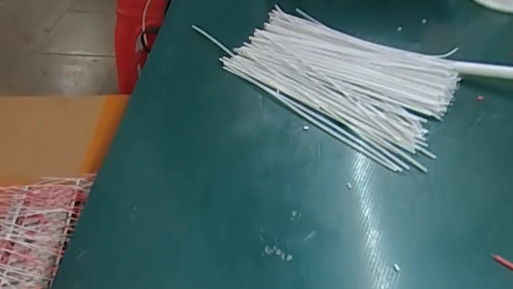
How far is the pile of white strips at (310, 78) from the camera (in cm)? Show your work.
Endpoints: (191, 26), (455, 92)
Actual size: about 19.8 cm
Size in the image = sqrt((455 - 191)^2 + (92 - 26)^2) = 272 px
Focal length: about 400 px
Depth = focal length * actual size / size in the image = 400 * 19.8 / 272 = 29.1 cm
